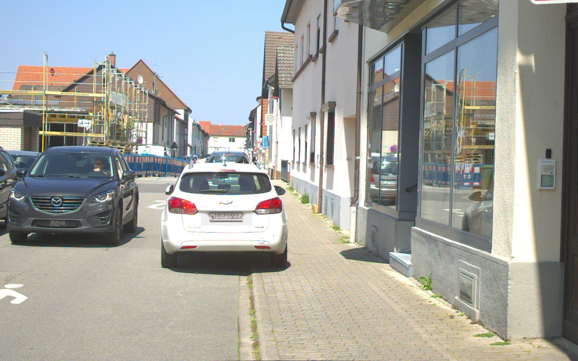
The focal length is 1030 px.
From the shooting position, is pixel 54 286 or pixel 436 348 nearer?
pixel 436 348

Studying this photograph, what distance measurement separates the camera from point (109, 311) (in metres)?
10.4

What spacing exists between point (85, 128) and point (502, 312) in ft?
158

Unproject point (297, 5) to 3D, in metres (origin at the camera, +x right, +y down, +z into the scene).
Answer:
(0.41, -6.42, 38.96)

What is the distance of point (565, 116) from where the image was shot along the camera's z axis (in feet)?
27.2

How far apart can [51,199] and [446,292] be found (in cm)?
824

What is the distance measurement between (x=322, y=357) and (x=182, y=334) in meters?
1.63

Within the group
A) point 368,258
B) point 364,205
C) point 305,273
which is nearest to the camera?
point 305,273

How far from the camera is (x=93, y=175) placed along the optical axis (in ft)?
59.9

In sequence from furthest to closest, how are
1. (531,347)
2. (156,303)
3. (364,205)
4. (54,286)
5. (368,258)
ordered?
(364,205)
(368,258)
(54,286)
(156,303)
(531,347)

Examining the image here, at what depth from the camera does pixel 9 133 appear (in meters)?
38.1

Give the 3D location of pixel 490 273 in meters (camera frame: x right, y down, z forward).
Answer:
(1.82, 0.87, 9.27)

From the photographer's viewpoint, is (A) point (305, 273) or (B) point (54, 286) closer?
(B) point (54, 286)

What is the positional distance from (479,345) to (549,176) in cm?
150

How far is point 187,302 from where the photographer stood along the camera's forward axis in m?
11.3

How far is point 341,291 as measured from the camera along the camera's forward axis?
12.1m

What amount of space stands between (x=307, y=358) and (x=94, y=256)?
8.06m

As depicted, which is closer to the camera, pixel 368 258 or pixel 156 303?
pixel 156 303

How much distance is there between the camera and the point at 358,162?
22.4 meters

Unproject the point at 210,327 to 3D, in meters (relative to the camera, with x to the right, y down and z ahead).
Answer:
(-0.72, 1.40, 9.66)

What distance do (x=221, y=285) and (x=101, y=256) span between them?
3.35m

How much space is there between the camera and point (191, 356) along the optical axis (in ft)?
26.7

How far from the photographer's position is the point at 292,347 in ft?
28.1
